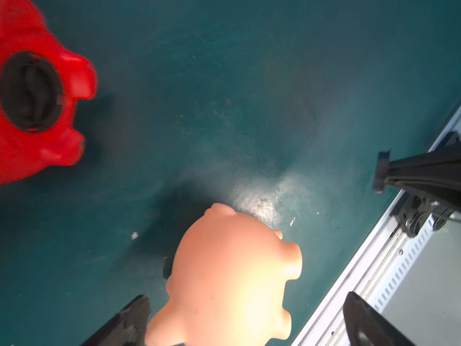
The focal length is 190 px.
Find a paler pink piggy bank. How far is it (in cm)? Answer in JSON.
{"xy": [235, 263], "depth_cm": 13.7}
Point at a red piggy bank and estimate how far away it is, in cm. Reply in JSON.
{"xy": [32, 80], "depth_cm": 11.1}
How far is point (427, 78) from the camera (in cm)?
32.4
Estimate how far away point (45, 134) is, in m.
0.122
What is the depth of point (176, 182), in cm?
20.5
